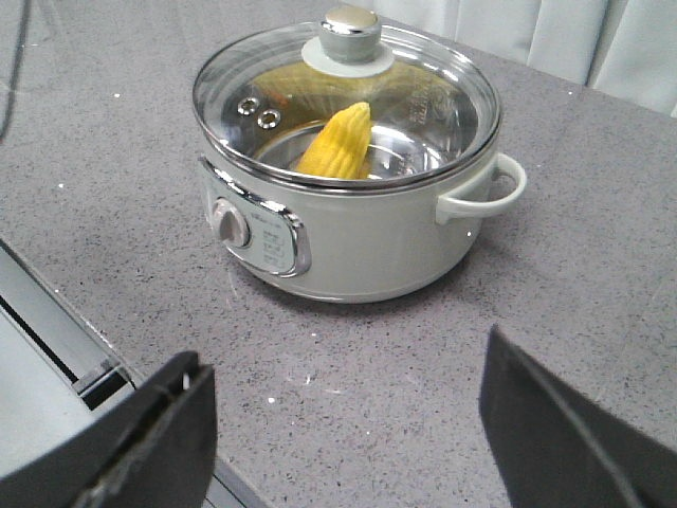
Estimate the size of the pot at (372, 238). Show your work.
Real size ≈ 24.1 cm
Opposite edges: (205, 205), (500, 107)
Size in the image = √((500 - 205)² + (205 - 107)²) = 311 px
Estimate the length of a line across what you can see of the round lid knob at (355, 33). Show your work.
Real size ≈ 4.3 cm
Opposite edges: (319, 33), (380, 33)
Size in the image = 380 - 319 = 61 px
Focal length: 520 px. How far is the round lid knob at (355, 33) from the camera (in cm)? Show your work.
Depth = focal length × real size / size in the image = 520 × 4.3 / 61 = 36.7 cm
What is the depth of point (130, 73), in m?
0.710
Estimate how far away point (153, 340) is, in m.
0.415
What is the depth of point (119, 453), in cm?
7.5
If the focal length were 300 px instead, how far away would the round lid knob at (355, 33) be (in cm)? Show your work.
Depth = focal length × real size / size in the image = 300 × 4.3 / 61 = 21.1 cm
